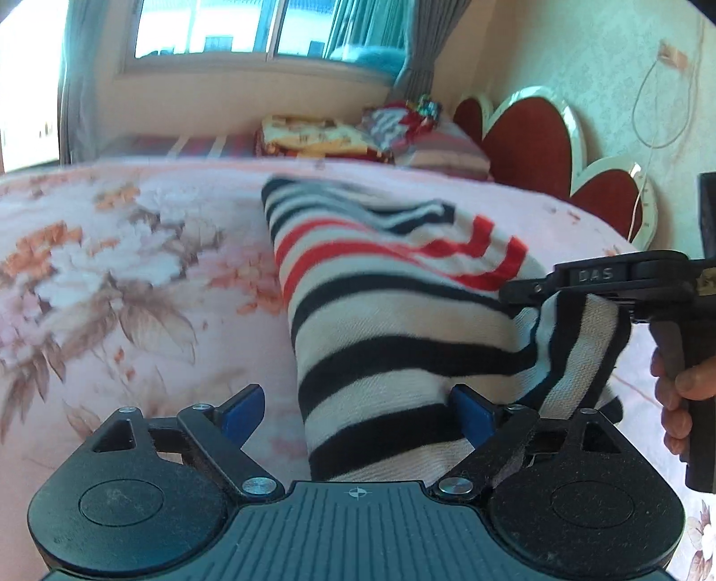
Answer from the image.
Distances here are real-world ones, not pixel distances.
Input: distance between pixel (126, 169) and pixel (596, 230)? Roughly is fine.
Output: 871 mm
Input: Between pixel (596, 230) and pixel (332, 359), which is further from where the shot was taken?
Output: pixel (596, 230)
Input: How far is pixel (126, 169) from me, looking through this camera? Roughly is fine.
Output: 355 mm
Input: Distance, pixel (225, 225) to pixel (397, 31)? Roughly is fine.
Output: 3355 mm
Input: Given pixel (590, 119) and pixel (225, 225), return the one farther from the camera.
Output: pixel (590, 119)
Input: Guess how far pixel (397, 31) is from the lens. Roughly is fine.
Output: 2371 mm
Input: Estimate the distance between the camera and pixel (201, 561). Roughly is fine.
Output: 39 mm
